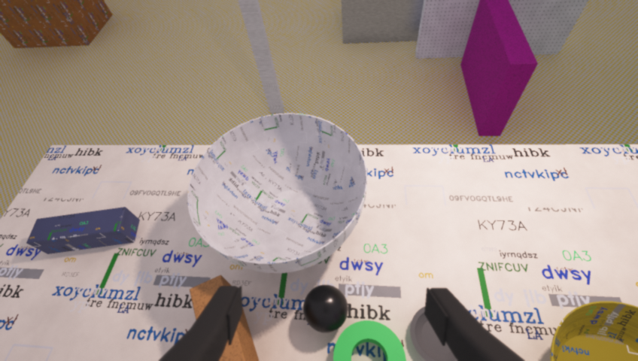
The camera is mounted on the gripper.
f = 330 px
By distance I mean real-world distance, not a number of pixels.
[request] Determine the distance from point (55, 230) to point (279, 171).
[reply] Approx. 26 cm.
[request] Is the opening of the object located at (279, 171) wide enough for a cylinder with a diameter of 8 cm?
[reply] Yes.
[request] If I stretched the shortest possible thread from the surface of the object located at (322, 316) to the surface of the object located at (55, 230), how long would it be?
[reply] Approx. 22 cm.
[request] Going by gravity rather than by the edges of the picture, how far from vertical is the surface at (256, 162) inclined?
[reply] Approx. 30°.
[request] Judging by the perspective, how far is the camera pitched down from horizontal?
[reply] Approx. 55°.
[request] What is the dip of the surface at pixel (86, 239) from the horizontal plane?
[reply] Approx. 90°.
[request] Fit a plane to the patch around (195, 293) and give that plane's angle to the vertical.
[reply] Approx. 90°.
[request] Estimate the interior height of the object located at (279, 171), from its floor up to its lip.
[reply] Approx. 9 cm.
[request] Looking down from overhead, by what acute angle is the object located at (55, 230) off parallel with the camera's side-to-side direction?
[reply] Approx. 6°.
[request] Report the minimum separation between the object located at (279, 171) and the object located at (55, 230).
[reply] Approx. 11 cm.
